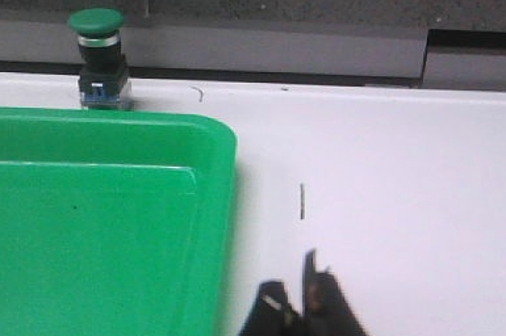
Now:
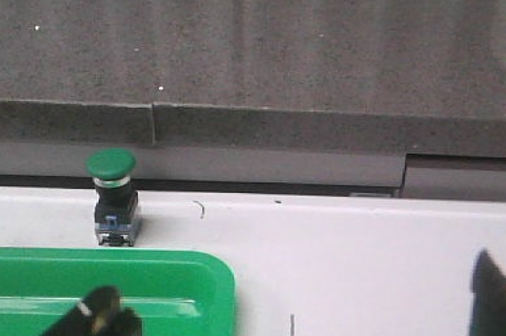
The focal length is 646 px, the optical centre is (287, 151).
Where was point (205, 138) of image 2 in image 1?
[204, 10]
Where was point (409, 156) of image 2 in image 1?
[431, 36]
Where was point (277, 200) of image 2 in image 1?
[285, 88]
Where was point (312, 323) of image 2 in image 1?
[325, 190]
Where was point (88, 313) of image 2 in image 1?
on the gripper
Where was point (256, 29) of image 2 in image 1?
out of view
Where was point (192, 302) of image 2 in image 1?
[188, 167]
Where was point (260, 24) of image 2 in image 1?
out of view
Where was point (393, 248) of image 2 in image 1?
[415, 129]
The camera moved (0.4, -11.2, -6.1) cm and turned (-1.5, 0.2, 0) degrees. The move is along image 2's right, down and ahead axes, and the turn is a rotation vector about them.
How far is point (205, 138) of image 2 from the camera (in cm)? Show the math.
Match in image 1: (204, 10)
Lens distortion: small
Corrected for the turn = (204, 10) rotated by (1.5, -0.2, 0) degrees = (201, -8)
Parallax in y = -8 - 138 = -146 px
Pixels from centre = -8 - 151 = -159 px
Depth = (focal length * move down - pixels from centre * move ahead) / parallax = (646 * (-11.2) - (-159) * (-6.1)) / (-146) = (-7235.2 - 969.9) / (-146) = -8205.1 / (-146) = 56.2 cm
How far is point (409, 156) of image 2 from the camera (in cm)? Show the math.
Match in image 1: (431, 36)
Lens distortion: small
Corrected for the turn = (431, 36) rotated by (1.5, -0.2, 0) degrees = (429, 19)
Parallax in y = 19 - 156 = -137 px
Pixels from centre = 19 - 151 = -132 px
Depth = (focal length * move down - pixels from centre * move ahead) / parallax = (646 * (-11.2) - (-132) * (-6.1)) / (-137) = (-7235.2 - 805.2) / (-137) = -8040.4 / (-137) = 58.7 cm
